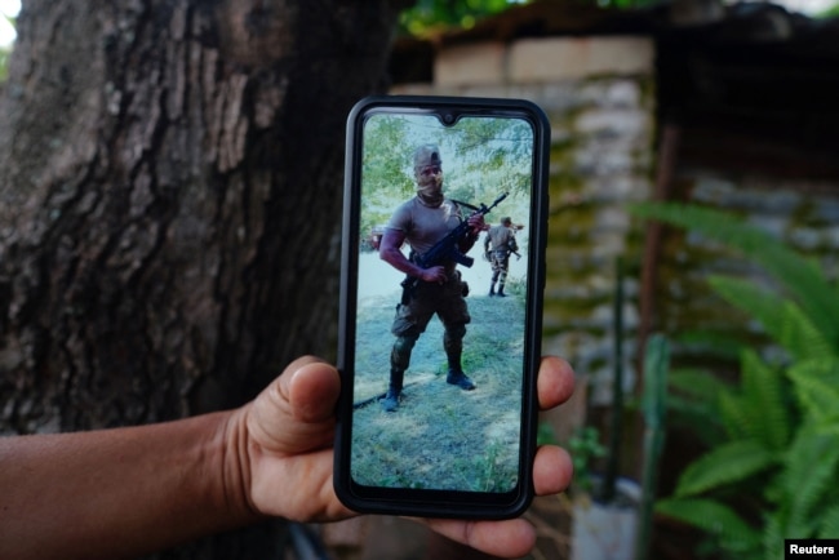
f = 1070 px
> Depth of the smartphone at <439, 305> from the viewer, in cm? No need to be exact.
About 43 centimetres.
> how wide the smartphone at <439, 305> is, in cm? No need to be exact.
About 8 centimetres.
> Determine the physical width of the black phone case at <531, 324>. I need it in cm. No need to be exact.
About 8 centimetres.
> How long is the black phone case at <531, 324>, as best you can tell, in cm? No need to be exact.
About 17 centimetres.
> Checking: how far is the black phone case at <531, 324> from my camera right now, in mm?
About 435 millimetres.
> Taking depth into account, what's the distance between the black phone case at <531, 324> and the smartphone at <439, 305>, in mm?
About 38 millimetres.
